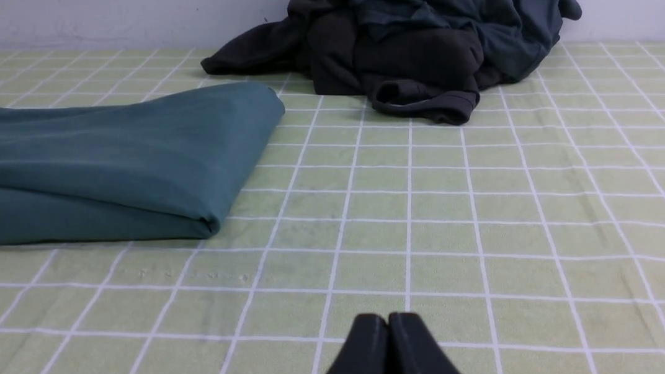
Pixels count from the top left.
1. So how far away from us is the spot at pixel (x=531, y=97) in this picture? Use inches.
23.3
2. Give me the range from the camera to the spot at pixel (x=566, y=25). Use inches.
28.7
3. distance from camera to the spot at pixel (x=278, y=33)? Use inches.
25.9
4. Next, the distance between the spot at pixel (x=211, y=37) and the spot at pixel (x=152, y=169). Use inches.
15.9
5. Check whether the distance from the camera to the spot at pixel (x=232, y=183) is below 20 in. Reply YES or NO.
YES
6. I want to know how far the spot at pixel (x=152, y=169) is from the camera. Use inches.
16.0
